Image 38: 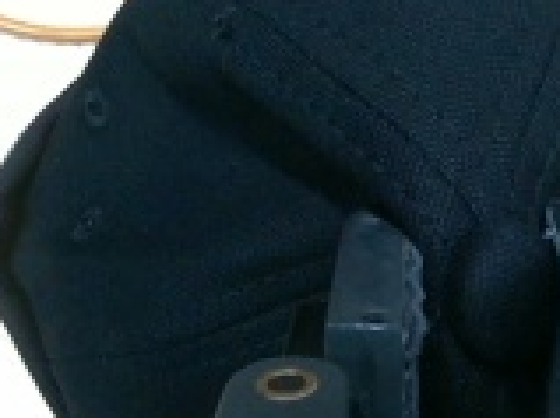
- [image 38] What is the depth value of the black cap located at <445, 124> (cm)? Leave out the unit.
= 10.2
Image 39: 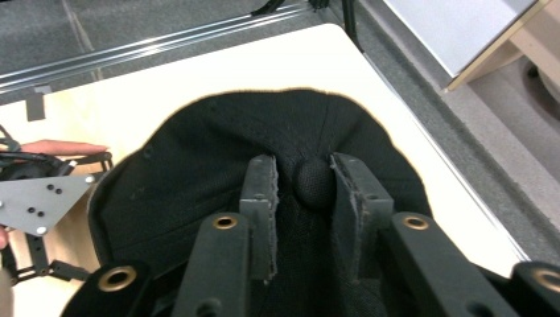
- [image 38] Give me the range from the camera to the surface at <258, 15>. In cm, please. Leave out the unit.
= 11.2
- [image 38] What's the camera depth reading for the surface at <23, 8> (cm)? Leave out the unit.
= 29.6
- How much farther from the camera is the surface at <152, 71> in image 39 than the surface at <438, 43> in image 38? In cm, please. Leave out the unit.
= 34.0
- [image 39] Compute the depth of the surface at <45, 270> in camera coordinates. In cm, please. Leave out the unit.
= 28.0
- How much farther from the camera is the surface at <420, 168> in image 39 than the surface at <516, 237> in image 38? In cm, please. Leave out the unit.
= 36.1
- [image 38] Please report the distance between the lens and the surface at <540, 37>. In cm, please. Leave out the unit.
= 10.8
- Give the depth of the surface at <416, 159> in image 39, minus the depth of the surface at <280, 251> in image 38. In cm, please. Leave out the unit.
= 34.2
